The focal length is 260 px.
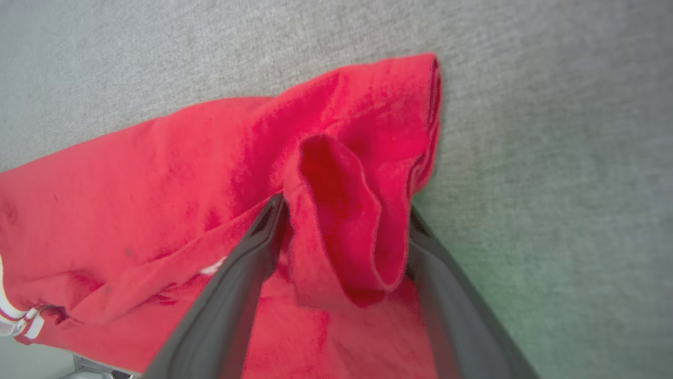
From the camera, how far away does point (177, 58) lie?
0.124 metres

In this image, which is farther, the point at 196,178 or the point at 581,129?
the point at 196,178

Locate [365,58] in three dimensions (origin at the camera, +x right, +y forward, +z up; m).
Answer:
(0.011, 0.092, 0.047)

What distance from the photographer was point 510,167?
0.081 metres

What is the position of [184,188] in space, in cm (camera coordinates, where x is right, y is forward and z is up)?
(-7.3, 12.4, 0.0)

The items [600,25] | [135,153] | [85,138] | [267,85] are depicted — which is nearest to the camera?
[600,25]

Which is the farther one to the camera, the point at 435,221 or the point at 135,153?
the point at 135,153

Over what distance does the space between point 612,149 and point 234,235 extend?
0.443ft

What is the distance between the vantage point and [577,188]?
75 millimetres

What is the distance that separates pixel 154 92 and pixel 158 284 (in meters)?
0.098

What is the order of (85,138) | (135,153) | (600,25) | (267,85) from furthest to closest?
(85,138) > (135,153) > (267,85) > (600,25)

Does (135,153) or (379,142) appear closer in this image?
(379,142)

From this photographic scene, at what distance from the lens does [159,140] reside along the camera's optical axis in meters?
0.127

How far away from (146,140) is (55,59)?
0.431 ft

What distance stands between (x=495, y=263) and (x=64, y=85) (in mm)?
274

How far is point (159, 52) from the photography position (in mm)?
129

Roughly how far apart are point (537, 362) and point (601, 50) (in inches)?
4.03

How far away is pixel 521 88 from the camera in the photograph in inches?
3.05

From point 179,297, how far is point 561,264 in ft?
0.532

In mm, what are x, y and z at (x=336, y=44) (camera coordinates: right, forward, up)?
(1, 95, 53)

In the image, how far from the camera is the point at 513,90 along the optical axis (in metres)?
0.078

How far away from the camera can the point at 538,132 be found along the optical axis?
0.077m

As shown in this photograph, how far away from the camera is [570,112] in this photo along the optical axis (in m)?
0.074
